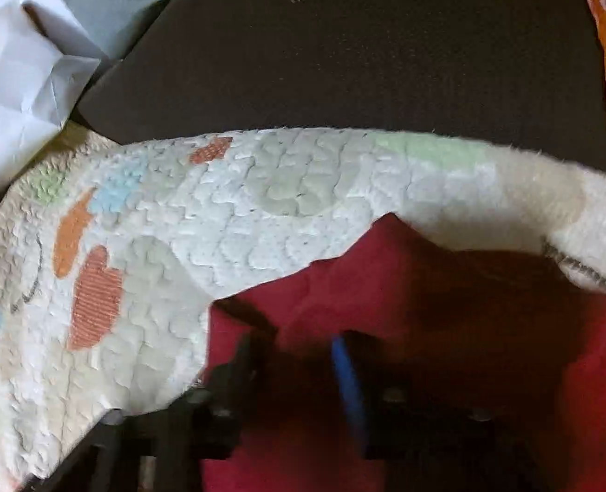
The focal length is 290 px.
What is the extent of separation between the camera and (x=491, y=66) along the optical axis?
12.1cm

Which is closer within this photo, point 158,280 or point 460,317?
point 460,317

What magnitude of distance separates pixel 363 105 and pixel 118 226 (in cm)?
20.5

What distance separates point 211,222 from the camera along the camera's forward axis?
0.551ft

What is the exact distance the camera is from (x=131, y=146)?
261 mm

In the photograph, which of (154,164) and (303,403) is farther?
(154,164)

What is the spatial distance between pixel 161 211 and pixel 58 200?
233mm

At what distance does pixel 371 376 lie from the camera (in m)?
0.08

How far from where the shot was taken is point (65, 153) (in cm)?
32.5

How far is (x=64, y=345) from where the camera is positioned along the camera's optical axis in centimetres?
15.7

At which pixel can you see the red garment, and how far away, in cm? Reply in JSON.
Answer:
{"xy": [403, 274], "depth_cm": 10.5}

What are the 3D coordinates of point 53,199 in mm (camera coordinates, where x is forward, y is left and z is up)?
(278, 339, 72)

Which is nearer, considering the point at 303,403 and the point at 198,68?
the point at 303,403

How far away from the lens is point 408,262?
4.20 inches

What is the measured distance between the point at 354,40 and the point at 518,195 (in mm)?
140

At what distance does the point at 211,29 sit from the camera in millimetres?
165

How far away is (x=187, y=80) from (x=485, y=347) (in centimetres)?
28.4

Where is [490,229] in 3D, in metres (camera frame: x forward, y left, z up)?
(0.129, -0.100, 0.011)
